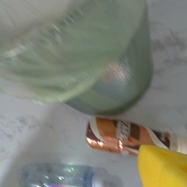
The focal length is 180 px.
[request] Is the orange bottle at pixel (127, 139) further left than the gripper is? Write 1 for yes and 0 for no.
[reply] 0
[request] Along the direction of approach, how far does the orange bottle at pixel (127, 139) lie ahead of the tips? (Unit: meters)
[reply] 0.162 meters.
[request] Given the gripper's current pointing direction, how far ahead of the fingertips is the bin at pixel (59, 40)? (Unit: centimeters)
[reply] 8.3 centimeters.
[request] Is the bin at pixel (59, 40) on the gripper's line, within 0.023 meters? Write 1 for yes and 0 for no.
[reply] 0
